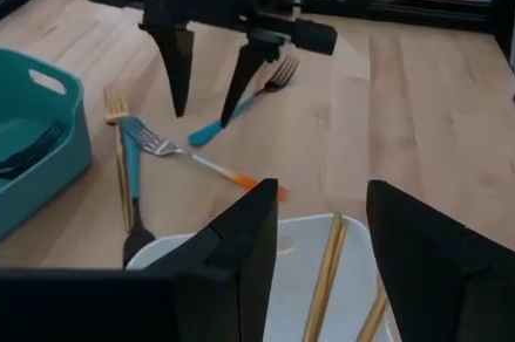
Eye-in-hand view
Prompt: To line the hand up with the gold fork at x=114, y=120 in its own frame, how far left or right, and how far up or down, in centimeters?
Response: 19.8 cm to the left; 6.5 cm down.

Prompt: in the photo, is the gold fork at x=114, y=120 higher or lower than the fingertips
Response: Higher.

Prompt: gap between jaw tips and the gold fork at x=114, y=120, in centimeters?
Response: 34.9 cm.

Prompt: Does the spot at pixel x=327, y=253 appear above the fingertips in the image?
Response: No.

